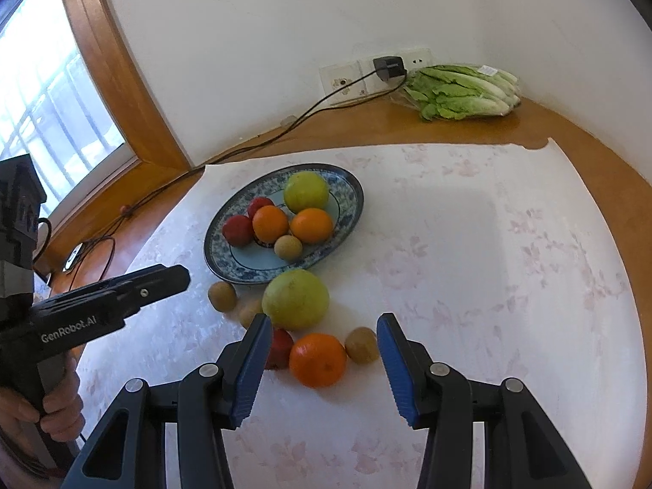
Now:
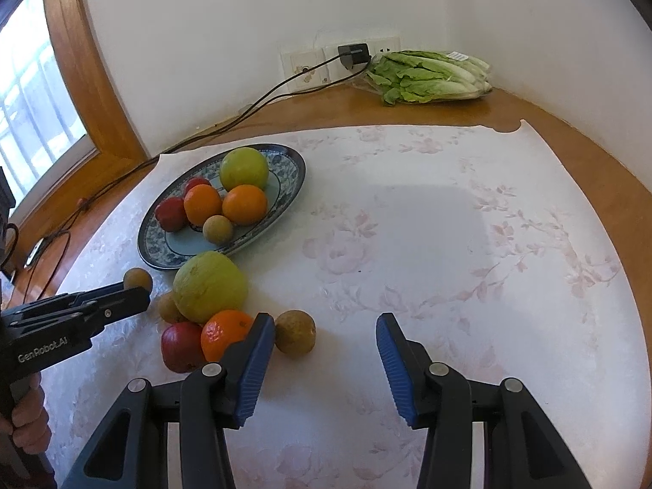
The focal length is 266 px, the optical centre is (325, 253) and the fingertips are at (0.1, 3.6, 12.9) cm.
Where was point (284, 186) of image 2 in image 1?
[343, 207]
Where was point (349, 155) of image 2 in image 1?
[398, 177]
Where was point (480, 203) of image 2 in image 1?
[513, 225]
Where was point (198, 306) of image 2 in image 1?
[296, 317]
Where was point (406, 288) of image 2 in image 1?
[453, 301]
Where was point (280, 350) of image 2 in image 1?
[351, 358]
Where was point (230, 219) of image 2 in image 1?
[300, 239]
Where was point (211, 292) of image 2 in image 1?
[308, 304]
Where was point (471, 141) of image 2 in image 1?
[504, 162]
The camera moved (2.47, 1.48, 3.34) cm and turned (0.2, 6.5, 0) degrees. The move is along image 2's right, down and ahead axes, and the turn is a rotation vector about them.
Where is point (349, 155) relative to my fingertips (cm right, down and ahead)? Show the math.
In image 1: (398, 177)
Lens distortion: small
With the camera's turn undone = (398, 177) rotated by (-0.2, -6.5, 0) degrees = (366, 180)
Shift in y = 180 - 155 = 25 px
Pixels from centre = 180 - 253 = -73 px
Depth = (focal length × move down - pixels from centre × move ahead) / shift = (266 × 1.48 - (-73) × 3.34) / 25 = (393.68 - (-243.82)) / 25 = 637.5 / 25 = 25.5 cm
Right of the camera ≈ 2.5 cm
Down from the camera ≈ -9.9 cm
Offset = (right, down, depth) - fingertips = (2.5, -9.9, 25.5) - (0.1, 3.6, 12.9) = (2.4, -13.5, 12.6) cm
Between the fingers? no
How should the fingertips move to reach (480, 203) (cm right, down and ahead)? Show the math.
In image 1: (513, 225)
Lens distortion: too large to triangulate
Depth by eye ≈ 17.7 cm
Right of the camera ≈ 12.0 cm
Down from the camera ≈ -3.9 cm
Offset = (right, down, depth) - fingertips = (12.0, -3.9, 17.7) - (0.1, 3.6, 12.9) = (11.9, -7.5, 4.8) cm
Between the fingers? no
